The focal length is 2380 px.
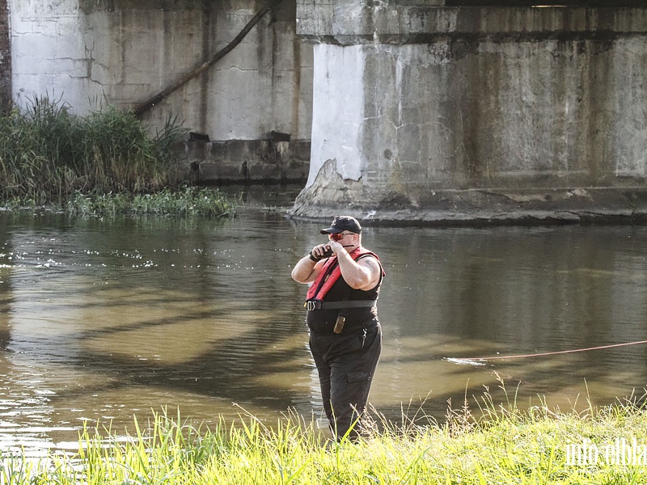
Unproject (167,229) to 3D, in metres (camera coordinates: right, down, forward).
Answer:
(-2.25, -0.18, 34.41)

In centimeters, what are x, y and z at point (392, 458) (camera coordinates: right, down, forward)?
(34, 105, 1156)

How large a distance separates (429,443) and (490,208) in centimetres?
2419

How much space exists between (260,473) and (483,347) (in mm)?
8783

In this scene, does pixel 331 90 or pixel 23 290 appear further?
pixel 331 90

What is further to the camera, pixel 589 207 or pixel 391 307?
pixel 589 207

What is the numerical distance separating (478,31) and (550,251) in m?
6.52

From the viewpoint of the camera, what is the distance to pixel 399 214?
117ft

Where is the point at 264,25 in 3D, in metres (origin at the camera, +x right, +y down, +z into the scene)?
(-1.26, -4.60, 50.38)

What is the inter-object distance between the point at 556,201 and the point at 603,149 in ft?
4.91

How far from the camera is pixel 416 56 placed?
3603 cm

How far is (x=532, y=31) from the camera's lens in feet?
121

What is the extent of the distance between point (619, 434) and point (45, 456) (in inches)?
122

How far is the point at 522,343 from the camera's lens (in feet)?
66.1

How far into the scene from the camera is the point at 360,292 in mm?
13890

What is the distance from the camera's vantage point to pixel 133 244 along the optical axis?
31.1 meters

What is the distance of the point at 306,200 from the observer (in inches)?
1462

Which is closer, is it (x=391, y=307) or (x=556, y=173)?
(x=391, y=307)

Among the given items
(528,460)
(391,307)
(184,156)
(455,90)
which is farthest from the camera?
(184,156)

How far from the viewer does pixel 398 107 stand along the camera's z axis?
35966 mm

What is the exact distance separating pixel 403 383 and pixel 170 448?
17.7ft

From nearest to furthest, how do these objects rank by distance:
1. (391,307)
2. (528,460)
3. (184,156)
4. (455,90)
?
(528,460) < (391,307) < (455,90) < (184,156)

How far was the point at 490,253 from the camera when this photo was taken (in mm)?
30354
